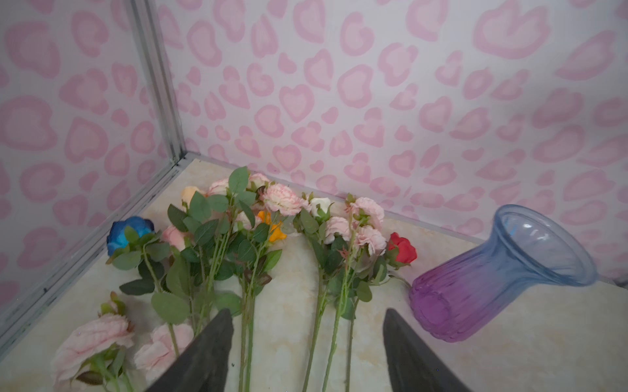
Is a rightward move in the image the correct choice for getting from the orange bloom to the small red rose at pixel (402, 249)?
=> yes
Should I advise someone starting from the orange bloom to search to the right in the image for the small red rose at pixel (402, 249)?
=> yes
